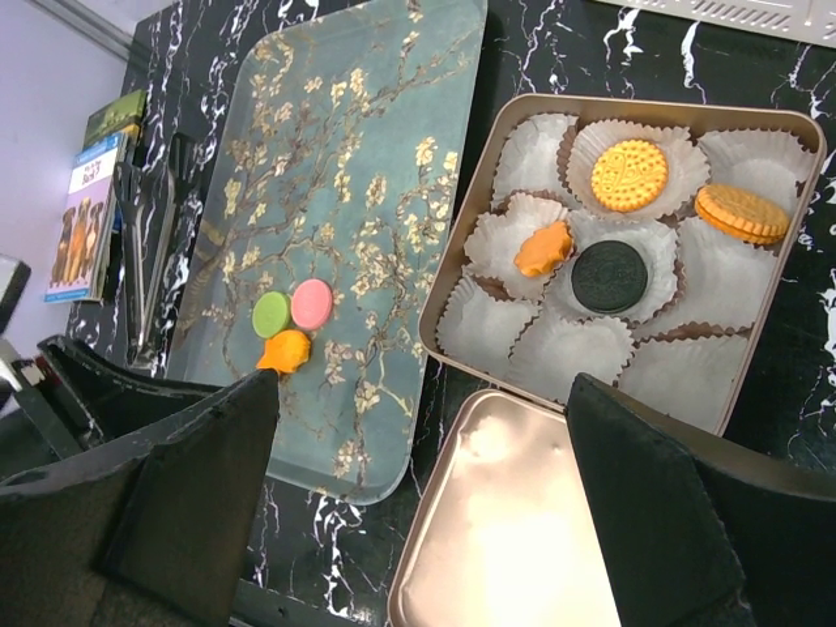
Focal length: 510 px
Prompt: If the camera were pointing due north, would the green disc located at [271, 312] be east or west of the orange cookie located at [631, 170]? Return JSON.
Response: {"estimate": "west"}

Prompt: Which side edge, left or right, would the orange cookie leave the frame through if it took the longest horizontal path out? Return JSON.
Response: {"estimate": "left"}

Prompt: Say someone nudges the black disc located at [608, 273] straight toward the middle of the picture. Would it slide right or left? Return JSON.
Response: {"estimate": "left"}

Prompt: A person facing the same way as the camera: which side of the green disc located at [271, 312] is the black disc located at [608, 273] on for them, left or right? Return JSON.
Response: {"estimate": "right"}

